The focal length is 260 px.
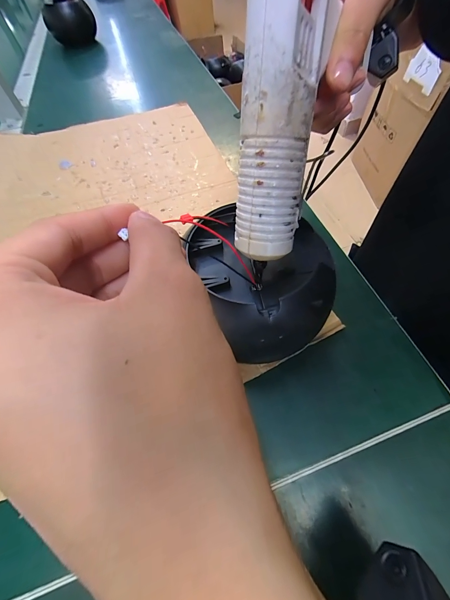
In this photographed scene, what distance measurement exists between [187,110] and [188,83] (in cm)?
15.8

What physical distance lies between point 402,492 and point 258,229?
0.21 metres

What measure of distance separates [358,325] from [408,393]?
0.07 metres

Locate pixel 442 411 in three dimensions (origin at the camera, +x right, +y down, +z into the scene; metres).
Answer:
(0.177, 0.087, 0.213)

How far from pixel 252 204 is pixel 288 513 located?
0.673ft

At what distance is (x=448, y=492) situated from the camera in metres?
0.19

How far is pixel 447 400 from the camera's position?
217 millimetres

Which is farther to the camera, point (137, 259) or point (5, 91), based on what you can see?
point (5, 91)

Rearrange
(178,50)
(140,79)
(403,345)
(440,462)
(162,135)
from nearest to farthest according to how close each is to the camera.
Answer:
1. (440,462)
2. (403,345)
3. (162,135)
4. (140,79)
5. (178,50)

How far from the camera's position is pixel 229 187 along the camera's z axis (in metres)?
0.36

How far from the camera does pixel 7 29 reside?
1439 millimetres

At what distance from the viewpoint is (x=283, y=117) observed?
0.12m

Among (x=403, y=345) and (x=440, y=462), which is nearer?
(x=440, y=462)

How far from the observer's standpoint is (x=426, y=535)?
18.6cm

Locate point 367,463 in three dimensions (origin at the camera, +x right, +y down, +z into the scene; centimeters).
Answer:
(10.8, 11.8, 20.5)

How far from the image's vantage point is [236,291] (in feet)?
0.63

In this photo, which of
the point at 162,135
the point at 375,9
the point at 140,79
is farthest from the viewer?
the point at 140,79

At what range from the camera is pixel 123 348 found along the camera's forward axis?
64 millimetres

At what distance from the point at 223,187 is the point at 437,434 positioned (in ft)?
1.14

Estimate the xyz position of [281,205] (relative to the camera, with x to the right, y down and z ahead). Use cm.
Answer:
(3.3, -5.6, 14.5)

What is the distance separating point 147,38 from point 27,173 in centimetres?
68.2

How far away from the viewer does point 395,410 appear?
219 mm

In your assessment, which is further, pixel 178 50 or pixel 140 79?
pixel 178 50
